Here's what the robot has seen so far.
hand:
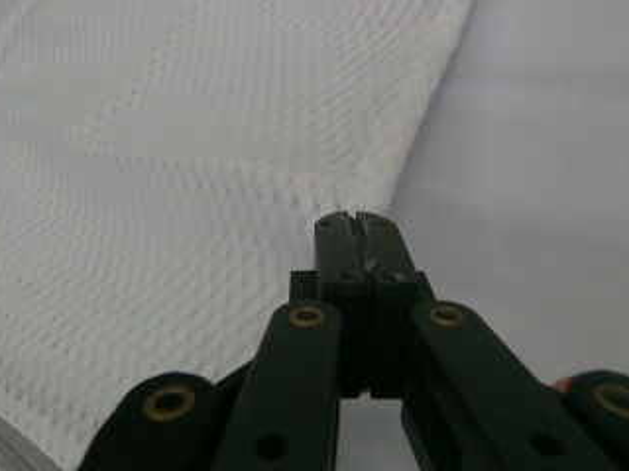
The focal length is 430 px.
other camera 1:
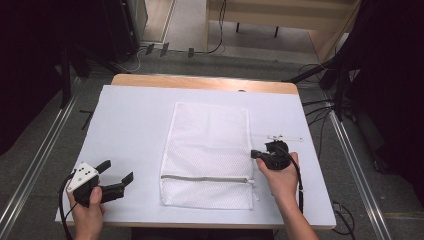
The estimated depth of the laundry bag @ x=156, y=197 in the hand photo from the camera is 18.4 cm.
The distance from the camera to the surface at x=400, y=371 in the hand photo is 7.9 cm.
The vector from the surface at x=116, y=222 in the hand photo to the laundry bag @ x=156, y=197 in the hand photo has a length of 2.1 cm.
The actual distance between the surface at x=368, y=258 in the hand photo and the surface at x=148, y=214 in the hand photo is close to 12.6 cm.
